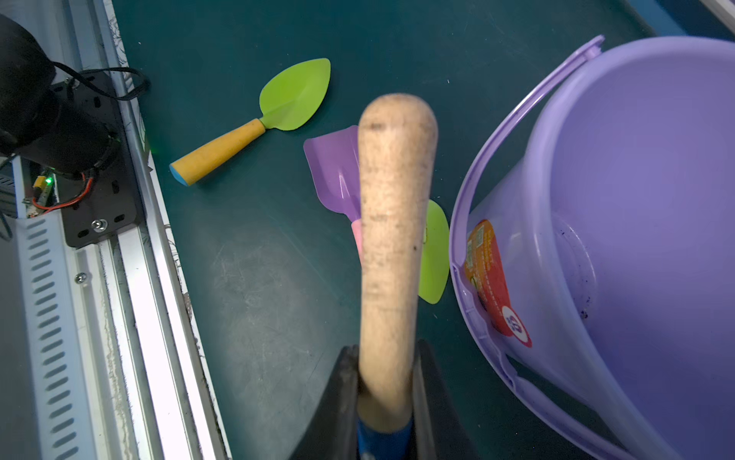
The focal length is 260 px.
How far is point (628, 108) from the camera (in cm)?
16.9
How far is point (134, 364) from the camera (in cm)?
24.3
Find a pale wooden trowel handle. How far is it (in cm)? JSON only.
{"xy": [396, 138], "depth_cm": 6.0}
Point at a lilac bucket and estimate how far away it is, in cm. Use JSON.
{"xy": [601, 230], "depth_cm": 26.6}
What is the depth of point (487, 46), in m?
0.363
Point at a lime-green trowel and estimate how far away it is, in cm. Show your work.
Location: (292, 94)
Edges: (188, 185), (330, 65)
Size in the image = √((330 − 188)² + (185 − 65)²) = 186 px
Actual size ≈ 21.2 cm
Depth = focal length × actual size ÷ size in the image = 260 × 21.2 ÷ 186 = 29.6 cm
